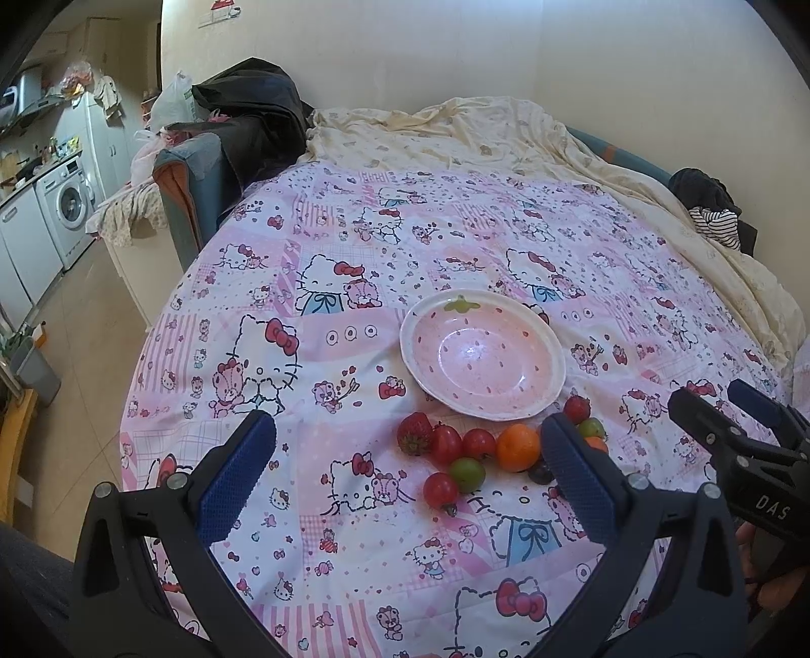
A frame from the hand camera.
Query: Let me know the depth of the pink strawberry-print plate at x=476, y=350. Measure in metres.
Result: 0.37 m
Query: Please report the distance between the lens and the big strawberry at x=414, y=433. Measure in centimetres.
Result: 25 cm
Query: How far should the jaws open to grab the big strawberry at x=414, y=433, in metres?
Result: 0.03 m
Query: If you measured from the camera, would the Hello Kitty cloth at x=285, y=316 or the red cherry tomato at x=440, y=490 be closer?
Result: the red cherry tomato
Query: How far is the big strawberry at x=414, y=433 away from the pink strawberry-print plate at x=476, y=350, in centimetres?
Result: 15 cm
